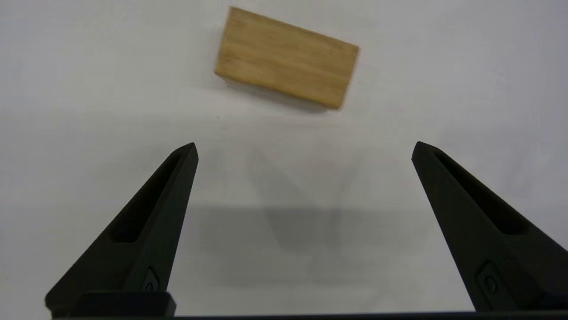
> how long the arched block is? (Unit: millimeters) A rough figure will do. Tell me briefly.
The longest side of the arched block is approximately 59 mm.
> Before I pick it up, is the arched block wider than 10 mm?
yes
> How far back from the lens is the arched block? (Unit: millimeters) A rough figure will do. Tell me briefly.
The range from the camera to the arched block is 125 mm.
